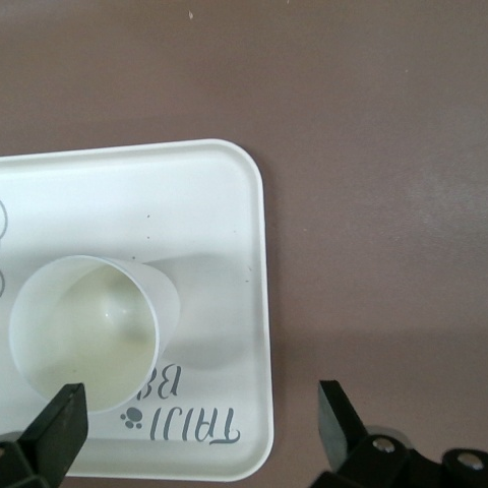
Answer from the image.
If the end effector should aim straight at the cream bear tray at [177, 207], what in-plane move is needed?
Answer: left by 2.2 cm; up by 7.3 cm
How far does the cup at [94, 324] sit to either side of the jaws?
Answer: left by 8.1 cm
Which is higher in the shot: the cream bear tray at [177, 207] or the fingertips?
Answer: the cream bear tray at [177, 207]
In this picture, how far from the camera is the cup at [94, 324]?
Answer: approx. 27.2 cm
